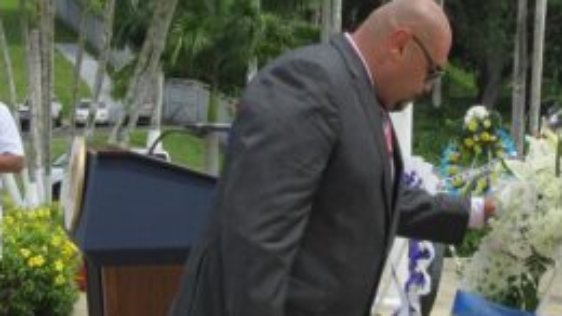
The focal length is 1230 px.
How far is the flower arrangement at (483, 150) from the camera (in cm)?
350.2
